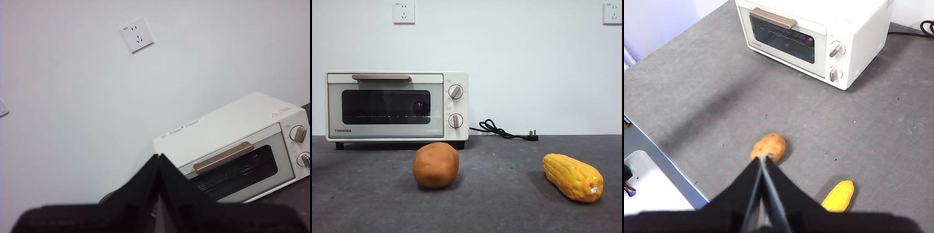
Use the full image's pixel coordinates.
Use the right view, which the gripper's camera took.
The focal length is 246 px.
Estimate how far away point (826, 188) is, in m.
0.53
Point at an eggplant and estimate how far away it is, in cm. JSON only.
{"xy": [808, 40], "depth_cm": 60.2}
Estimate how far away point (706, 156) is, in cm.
62.1
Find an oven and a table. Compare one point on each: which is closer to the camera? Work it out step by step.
Oven: pixel (857, 17), depth ≈ 52.6 cm
Table: pixel (721, 93), depth ≈ 74.2 cm
Depths: 52.6 < 74.2
Closer to the camera: oven
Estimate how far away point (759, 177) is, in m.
0.11
